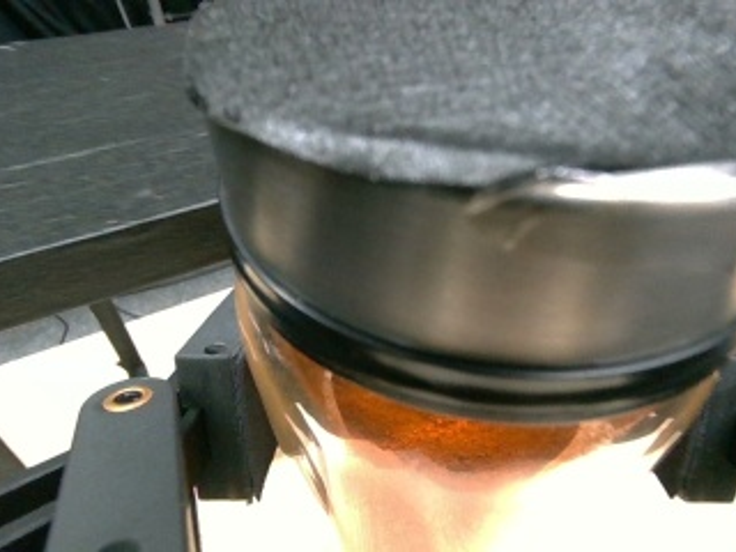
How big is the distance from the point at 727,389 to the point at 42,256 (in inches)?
4.42

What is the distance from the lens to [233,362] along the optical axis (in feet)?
0.240

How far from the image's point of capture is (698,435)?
7.0 centimetres

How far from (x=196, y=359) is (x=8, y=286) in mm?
43

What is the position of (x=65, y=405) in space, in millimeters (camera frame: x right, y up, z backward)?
(-184, -79, -317)

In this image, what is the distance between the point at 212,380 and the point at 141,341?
1.006 ft

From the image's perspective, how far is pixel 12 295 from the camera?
0.302 feet

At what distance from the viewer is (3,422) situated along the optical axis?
314 millimetres

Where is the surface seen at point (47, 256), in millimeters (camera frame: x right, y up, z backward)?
(-56, 3, -91)

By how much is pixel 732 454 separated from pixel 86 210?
0.119 metres

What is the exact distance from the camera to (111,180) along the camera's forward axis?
0.109 metres

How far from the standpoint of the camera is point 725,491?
0.072 metres

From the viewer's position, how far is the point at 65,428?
12.04 inches

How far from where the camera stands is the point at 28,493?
68 millimetres

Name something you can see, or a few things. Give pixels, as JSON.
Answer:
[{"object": "metal-lidded jar", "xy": [470, 346]}]
